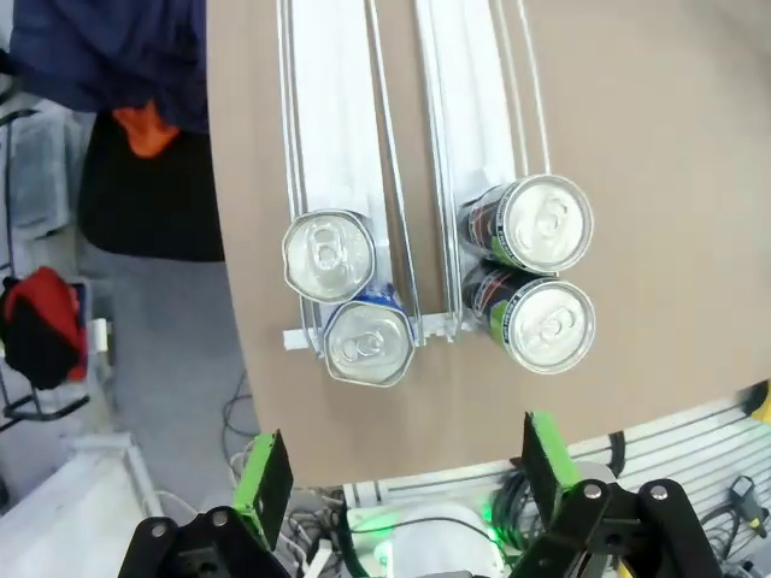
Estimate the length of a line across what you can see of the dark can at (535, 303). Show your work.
Real size: about 5.1 cm
Opposite edges: (498, 344), (559, 279)
Size in pixels = sqrt((559 - 498)^2 + (344 - 279)^2) = 89 px
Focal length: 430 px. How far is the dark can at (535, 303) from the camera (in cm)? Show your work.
Depth = focal length * real size / size in pixels = 430 * 5.1 / 89 = 24.6 cm
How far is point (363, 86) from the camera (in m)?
0.341
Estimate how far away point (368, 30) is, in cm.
33.4
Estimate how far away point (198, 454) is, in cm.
136.9
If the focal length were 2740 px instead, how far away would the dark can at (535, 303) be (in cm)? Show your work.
Depth = focal length * real size / size in pixels = 2740 * 5.1 / 89 = 157.0 cm
